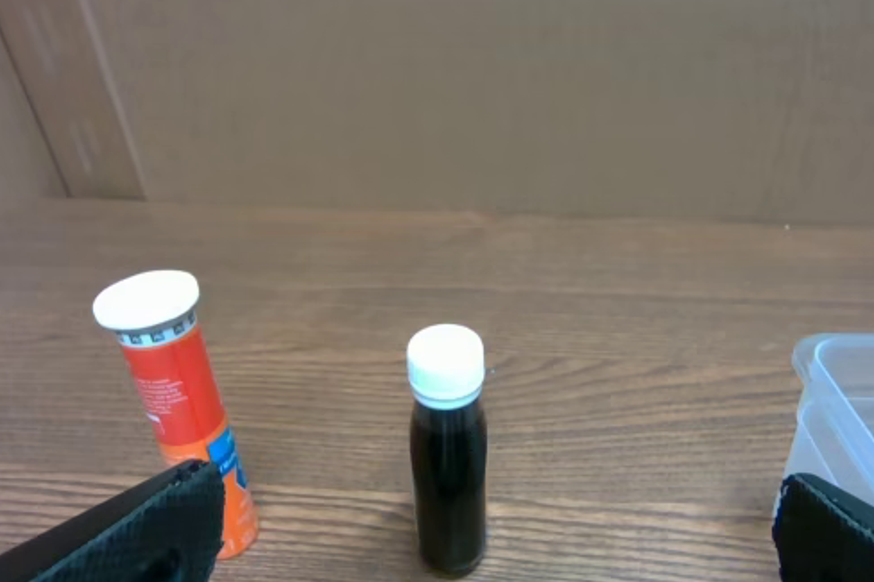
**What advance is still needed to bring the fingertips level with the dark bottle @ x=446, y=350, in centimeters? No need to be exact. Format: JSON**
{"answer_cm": 12}

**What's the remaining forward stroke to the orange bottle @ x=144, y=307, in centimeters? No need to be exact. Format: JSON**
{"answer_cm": 11}

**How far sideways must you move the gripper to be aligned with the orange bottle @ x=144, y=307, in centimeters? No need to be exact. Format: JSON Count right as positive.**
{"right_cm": -12}

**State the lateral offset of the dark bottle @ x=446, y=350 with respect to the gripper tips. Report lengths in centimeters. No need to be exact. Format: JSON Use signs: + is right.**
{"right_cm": -2}

